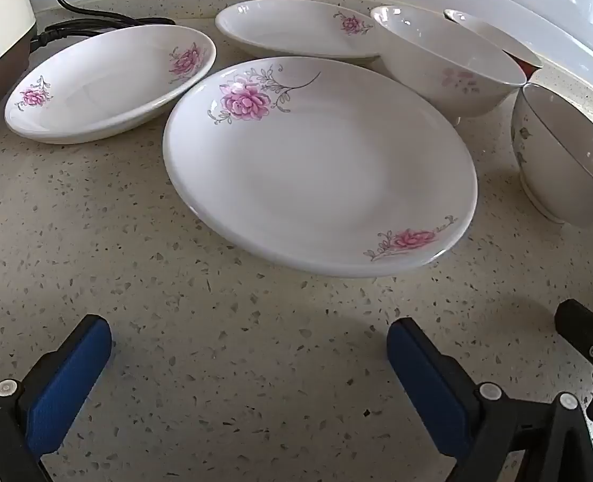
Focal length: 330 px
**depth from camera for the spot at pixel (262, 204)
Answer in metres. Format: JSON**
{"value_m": 0.147}

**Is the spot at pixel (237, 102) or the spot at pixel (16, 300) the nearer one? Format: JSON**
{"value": "spot at pixel (16, 300)"}

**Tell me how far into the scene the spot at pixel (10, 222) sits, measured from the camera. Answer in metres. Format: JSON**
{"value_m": 0.127}

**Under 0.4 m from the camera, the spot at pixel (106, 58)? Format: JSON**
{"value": true}

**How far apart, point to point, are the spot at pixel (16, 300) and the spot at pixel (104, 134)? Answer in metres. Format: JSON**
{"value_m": 0.102}

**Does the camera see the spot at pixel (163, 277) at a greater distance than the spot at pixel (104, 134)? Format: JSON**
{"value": false}

